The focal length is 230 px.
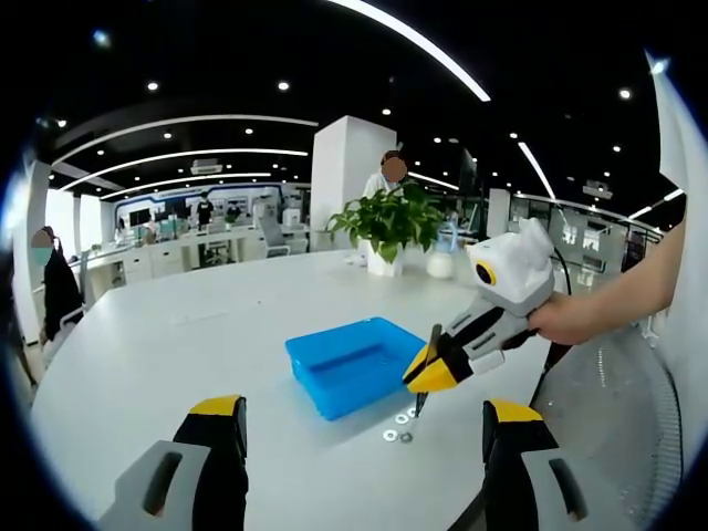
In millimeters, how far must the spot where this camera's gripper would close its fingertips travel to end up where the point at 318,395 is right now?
138

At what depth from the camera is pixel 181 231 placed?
3813mm

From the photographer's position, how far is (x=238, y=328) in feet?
1.408

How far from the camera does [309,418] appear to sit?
238 millimetres

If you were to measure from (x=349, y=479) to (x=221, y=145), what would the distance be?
17.434ft

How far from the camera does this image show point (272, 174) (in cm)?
476.7

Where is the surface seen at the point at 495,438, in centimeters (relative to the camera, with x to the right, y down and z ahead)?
(5.0, 5.9, 6.7)

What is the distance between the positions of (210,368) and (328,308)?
1.027 feet

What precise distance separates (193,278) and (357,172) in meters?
2.825

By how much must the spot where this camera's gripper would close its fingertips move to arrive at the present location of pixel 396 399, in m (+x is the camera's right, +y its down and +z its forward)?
(0.035, 0.087, 0.162)

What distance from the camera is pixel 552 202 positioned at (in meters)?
3.912

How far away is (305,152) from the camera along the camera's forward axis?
446.0cm

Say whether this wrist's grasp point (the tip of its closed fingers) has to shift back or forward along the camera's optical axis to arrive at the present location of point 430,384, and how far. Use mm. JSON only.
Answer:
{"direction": "forward", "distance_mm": 89}

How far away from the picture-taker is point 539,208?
414.5 cm

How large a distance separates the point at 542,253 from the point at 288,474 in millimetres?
306

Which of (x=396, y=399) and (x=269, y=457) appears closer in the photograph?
(x=269, y=457)

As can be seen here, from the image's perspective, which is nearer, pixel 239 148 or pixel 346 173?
pixel 346 173

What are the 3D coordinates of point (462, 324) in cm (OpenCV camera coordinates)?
(10.3, 3.9, 23.4)

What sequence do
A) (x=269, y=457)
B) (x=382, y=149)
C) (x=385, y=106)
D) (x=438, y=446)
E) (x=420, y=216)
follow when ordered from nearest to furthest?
(x=269, y=457)
(x=438, y=446)
(x=420, y=216)
(x=385, y=106)
(x=382, y=149)

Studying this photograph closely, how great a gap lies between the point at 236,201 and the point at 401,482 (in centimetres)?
585.6

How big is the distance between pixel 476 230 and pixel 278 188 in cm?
464.0

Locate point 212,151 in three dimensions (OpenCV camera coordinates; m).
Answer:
(-3.180, -2.832, 3.405)

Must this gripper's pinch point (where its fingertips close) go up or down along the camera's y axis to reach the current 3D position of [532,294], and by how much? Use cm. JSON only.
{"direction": "up", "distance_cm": 5.3}

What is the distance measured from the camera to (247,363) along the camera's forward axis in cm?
32.6

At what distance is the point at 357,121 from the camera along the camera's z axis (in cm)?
271.5

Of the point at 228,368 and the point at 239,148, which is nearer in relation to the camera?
the point at 228,368

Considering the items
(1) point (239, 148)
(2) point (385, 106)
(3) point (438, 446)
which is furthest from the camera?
(1) point (239, 148)
